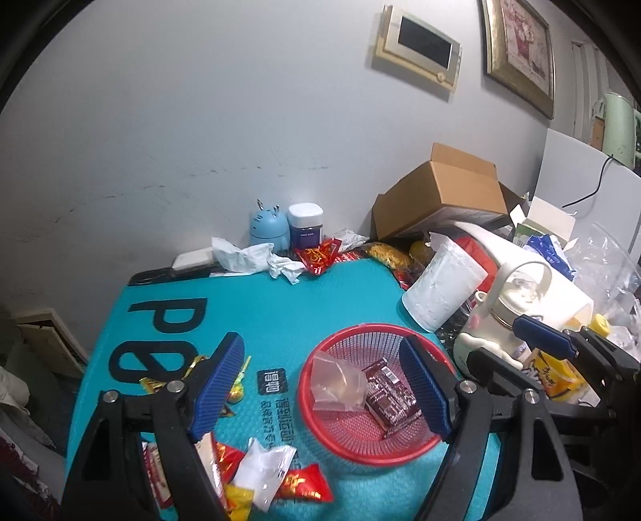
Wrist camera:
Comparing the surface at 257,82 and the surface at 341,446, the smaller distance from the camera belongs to the surface at 341,446.
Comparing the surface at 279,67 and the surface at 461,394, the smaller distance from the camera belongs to the surface at 461,394.
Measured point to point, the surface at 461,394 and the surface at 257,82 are 0.523 metres apart.
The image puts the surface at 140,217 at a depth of 0.429 metres.
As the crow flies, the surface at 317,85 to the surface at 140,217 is 0.467 metres.
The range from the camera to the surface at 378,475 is 0.197 metres.
